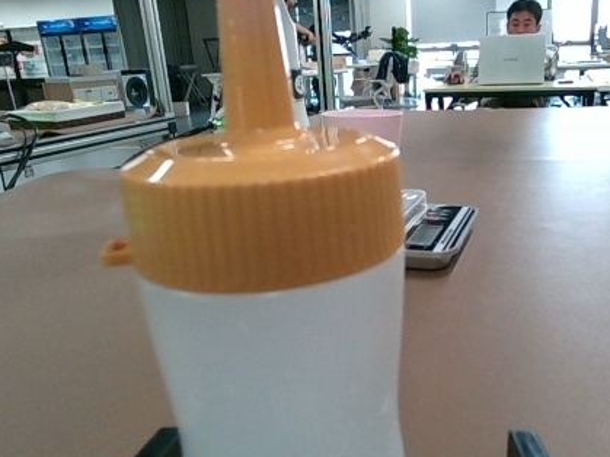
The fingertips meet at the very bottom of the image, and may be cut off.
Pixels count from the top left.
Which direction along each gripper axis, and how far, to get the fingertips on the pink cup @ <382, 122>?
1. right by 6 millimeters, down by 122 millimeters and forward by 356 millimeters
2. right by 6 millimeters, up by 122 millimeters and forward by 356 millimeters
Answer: 2
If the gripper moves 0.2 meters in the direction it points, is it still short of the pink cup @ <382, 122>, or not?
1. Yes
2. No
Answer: 1
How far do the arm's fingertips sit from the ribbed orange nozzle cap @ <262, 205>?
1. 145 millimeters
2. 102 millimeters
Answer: 2
